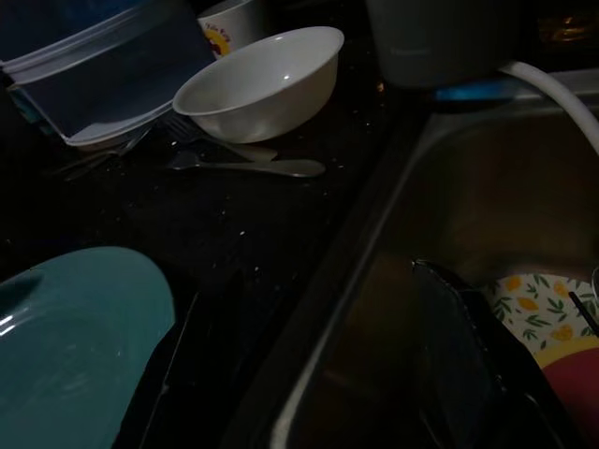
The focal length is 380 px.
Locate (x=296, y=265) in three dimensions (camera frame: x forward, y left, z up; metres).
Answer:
(0.216, 0.002, -0.027)

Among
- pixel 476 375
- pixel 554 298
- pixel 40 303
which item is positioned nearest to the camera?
pixel 476 375

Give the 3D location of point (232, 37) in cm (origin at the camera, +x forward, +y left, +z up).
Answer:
(41.8, 7.4, 20.0)

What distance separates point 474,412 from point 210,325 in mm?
56

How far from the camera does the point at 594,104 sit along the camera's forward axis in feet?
0.89

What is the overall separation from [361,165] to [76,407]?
8.65 inches

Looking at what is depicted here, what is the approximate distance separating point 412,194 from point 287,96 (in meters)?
0.12

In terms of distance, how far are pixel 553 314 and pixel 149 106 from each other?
1.566 ft

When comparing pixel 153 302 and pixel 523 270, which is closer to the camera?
pixel 153 302

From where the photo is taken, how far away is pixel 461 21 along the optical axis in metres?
0.26

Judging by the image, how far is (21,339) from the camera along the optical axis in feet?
0.79

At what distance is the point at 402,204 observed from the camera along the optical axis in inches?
11.23

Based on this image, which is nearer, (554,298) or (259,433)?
(259,433)

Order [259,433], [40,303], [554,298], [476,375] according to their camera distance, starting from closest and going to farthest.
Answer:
[476,375], [259,433], [40,303], [554,298]

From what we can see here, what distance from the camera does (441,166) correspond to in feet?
1.02

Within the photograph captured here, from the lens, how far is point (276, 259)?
22.3 cm

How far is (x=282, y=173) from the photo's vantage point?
0.923ft

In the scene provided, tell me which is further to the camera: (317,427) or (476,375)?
(317,427)

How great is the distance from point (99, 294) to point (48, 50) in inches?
11.34

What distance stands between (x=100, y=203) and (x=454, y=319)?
1.149 feet

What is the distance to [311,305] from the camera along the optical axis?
211mm

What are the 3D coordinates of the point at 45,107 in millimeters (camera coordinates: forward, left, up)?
(437, 294, 129)

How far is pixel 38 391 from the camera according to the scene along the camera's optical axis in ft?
0.68
